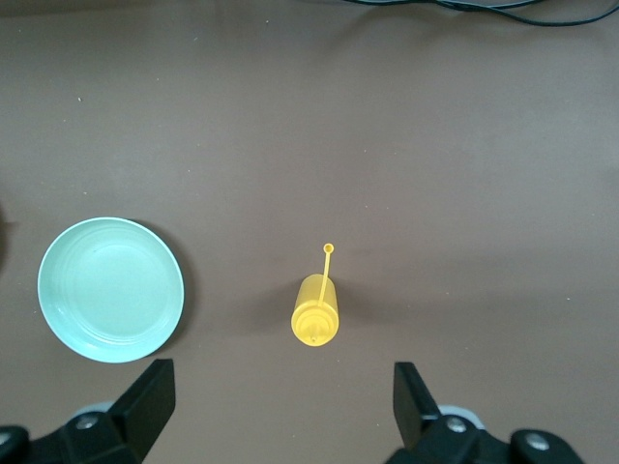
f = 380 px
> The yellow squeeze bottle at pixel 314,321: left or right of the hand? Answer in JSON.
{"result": "right"}
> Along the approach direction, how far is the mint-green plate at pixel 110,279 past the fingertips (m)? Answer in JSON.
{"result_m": 0.351}
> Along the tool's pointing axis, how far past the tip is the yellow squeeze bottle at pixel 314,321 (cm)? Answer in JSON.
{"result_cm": 19.6}
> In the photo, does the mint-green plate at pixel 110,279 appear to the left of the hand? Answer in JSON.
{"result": true}
